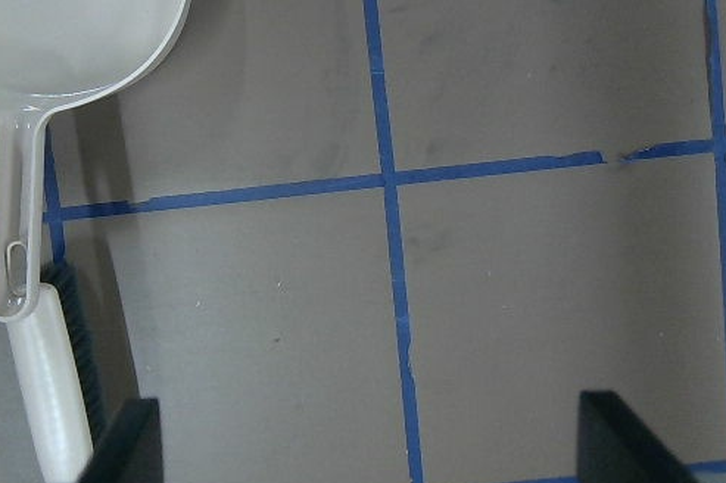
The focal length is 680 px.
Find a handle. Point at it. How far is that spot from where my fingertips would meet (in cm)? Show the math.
Where the fingertips would meet: at (367, 411), depth ~ 16.0 cm
Handle: at (13, 221), depth ~ 42.3 cm
Ahead = object depth - fingertip depth = 42.3 - 16.0 = 26.3 cm
Right of the fingertips ~ -19.9 cm
Down from the fingertips ~ -2.3 cm
Straight-line distance = sqrt(ahead**2 + right**2 + down**2) = sqrt(26.3**2 + (-19.9)**2 + (-2.3)**2) = 33.1 cm
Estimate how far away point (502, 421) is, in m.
0.504
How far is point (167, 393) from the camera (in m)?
0.506
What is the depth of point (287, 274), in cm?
49.9
